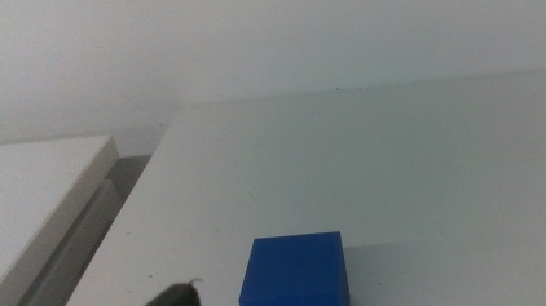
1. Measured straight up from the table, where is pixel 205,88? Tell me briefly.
It's 0.017 m up.
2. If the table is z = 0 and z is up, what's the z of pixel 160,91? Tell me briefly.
Its height is 0.018 m.
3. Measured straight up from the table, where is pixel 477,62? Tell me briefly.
Its height is 0.016 m.
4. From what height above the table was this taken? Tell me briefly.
It's 0.251 m up.
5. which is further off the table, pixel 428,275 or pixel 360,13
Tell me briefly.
It's pixel 360,13.
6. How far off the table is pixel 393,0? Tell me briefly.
It's 0.090 m up.
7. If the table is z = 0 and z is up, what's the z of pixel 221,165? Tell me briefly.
Its height is 0.000 m.
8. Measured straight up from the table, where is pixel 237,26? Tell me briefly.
It's 0.080 m up.
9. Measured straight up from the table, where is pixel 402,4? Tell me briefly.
It's 0.086 m up.
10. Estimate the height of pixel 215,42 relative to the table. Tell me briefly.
It's 0.065 m up.
